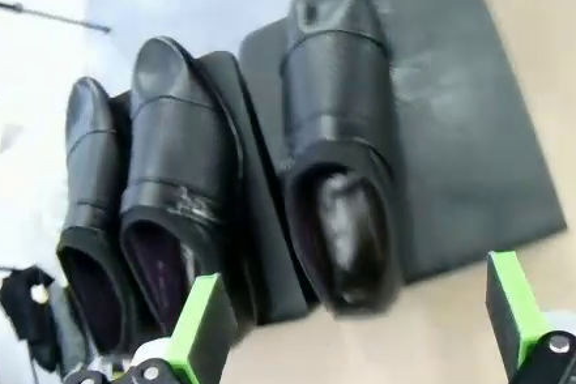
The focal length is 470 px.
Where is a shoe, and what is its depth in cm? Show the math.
Location: (340, 118)
Endpoints: (286, 140), (396, 136)
Size in the image = sqrt((396 - 286)^2 + (140 - 136)^2) = 110 px
True size ≈ 7.5 cm
Depth = focal length * true size / size in the image = 470 * 7.5 / 110 = 32.0 cm
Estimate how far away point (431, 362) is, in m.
0.41
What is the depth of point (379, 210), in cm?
29.7
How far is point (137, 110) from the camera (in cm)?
38.1
